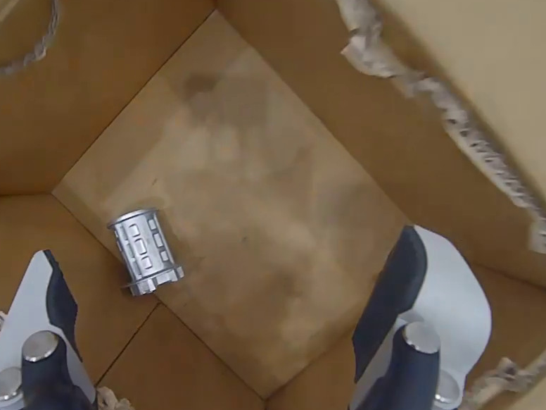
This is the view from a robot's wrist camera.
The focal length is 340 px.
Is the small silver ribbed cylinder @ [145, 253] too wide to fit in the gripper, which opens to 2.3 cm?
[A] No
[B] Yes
B

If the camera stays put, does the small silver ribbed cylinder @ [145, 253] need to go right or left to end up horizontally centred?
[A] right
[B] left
A

